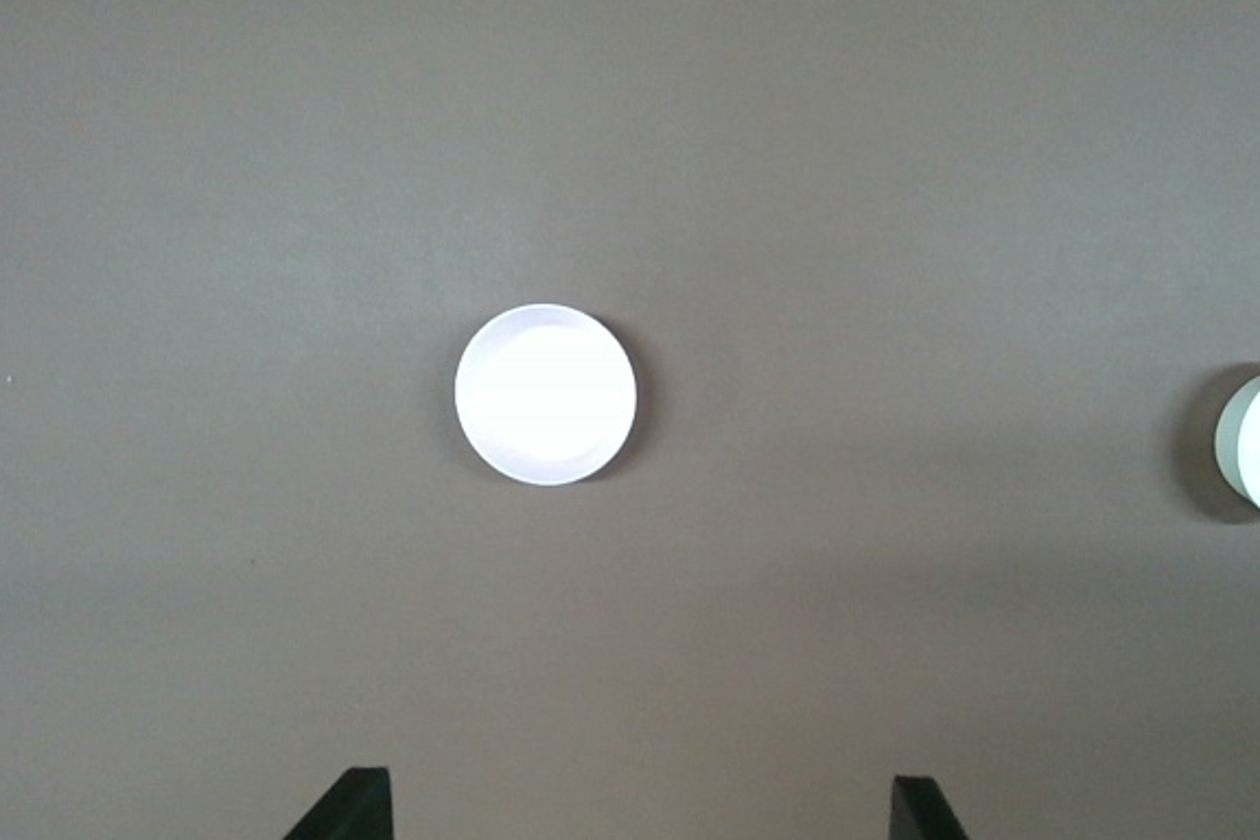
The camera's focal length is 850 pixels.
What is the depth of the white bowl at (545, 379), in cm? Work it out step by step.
Real size ≈ 12.2 cm
Edge pixels: (545, 305), (545, 484)
Size in pixels = 484 − 305 = 179 px
Distance = focal length × real size ÷ size in pixels = 850 × 12.2 ÷ 179 = 57.9 cm
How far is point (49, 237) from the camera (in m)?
0.575
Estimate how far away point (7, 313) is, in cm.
58.3
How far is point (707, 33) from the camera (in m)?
0.561
